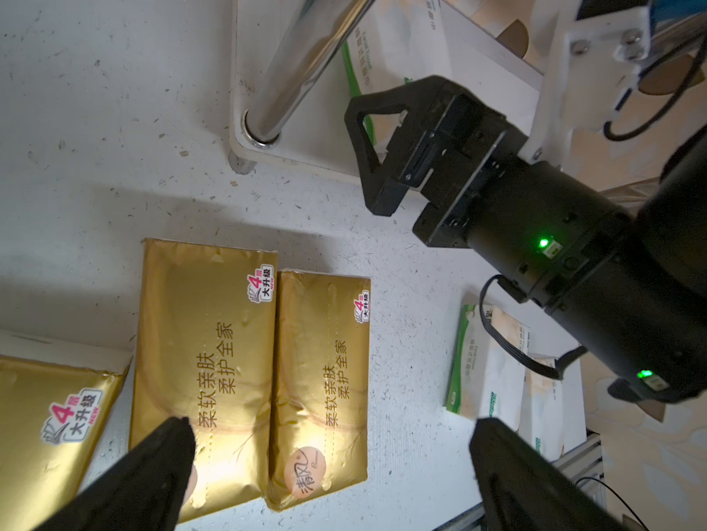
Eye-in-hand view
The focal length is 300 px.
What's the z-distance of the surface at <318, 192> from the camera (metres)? 0.317 metres
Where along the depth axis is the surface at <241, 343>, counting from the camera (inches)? 7.4 inches
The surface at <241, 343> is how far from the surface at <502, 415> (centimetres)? 34.0 centimetres
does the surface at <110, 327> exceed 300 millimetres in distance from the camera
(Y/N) N
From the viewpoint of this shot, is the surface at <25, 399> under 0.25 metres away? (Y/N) Y
